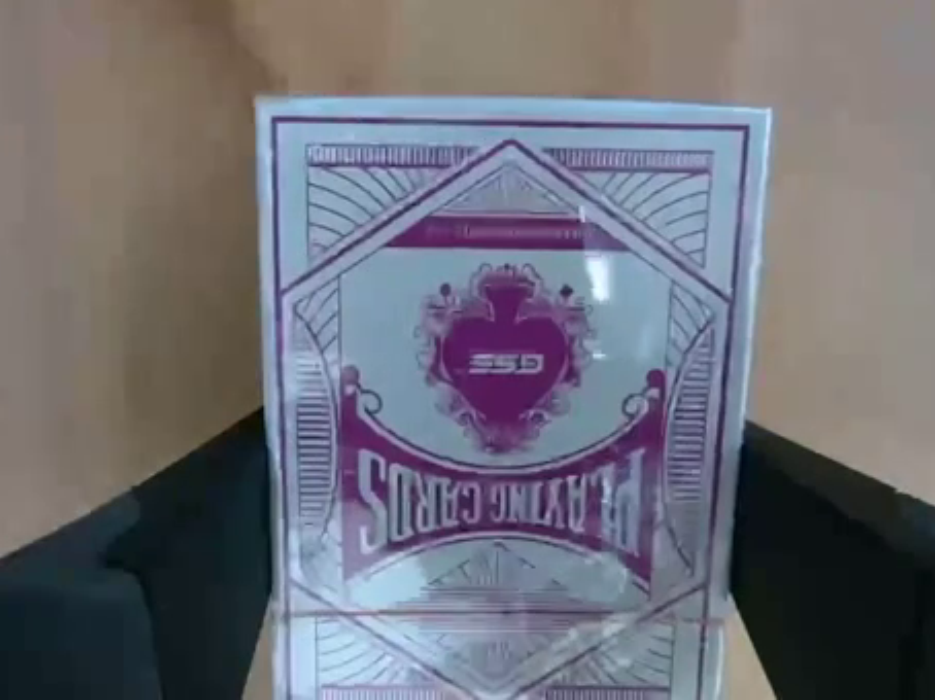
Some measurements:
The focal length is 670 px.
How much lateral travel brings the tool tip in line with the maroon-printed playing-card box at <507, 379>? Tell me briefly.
0.4 cm left, roughly.
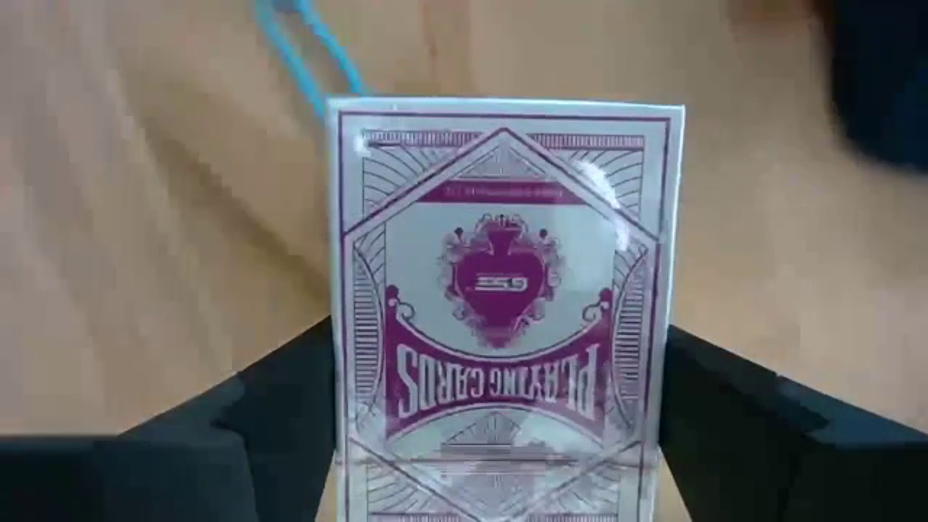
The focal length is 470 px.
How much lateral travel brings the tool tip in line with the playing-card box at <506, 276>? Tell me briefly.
0.3 cm left, roughly.
